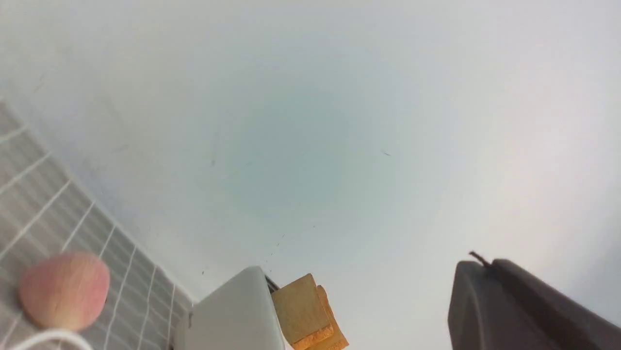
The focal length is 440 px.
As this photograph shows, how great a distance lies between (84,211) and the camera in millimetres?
664

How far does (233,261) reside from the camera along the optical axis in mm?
829

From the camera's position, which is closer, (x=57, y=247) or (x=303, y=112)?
(x=57, y=247)

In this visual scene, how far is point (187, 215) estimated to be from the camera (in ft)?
2.57

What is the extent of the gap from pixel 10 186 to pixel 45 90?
20.9cm

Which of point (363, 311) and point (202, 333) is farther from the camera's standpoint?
point (363, 311)

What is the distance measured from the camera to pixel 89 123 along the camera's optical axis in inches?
27.66

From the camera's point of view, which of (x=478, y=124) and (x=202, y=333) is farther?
(x=478, y=124)

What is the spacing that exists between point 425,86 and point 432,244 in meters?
0.32

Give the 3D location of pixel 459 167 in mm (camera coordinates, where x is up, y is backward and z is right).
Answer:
(25, -836, 277)

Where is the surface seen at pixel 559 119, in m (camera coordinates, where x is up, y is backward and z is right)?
(0.113, -0.818, 0.456)

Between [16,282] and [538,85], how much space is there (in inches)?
32.62

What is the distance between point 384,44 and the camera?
2.404 feet

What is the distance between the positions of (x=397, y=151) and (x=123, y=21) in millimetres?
499

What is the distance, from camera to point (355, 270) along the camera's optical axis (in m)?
0.88

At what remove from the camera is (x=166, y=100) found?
28.07 inches

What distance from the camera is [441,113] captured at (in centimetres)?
78.9
